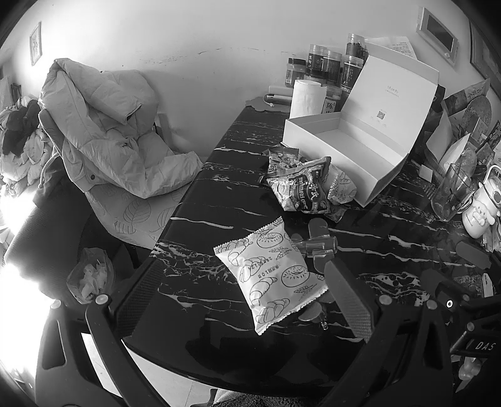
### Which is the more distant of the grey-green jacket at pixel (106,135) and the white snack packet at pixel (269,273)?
grey-green jacket

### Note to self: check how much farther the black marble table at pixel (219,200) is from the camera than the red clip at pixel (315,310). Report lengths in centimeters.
12.7

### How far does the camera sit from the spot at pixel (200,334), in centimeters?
15.8

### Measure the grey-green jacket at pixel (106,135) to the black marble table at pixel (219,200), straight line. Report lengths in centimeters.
53.9

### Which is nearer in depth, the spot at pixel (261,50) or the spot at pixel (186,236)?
spot at pixel (186,236)

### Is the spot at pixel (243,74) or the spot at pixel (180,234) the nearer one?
spot at pixel (180,234)

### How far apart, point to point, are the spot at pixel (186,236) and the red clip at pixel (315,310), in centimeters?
18.0

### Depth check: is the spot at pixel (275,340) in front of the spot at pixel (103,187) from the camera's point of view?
Yes.

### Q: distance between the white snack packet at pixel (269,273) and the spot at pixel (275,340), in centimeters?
7.6

